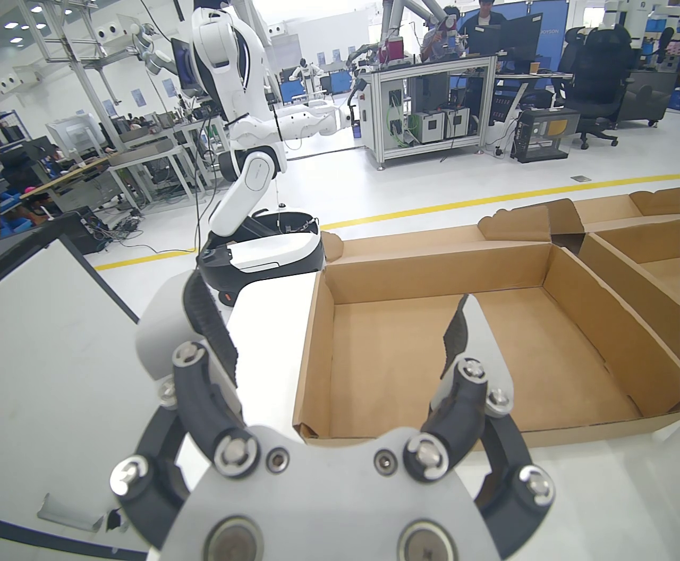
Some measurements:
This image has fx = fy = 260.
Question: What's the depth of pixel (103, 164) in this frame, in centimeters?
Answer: about 305.3 cm

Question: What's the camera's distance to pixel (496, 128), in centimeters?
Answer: about 276.4 cm

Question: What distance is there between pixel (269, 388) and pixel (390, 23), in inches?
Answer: about 142.7 in

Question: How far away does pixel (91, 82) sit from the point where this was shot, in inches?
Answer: about 109.9 in

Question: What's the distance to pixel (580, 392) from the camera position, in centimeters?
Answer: about 23.5 cm

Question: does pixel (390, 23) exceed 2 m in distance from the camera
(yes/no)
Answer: yes

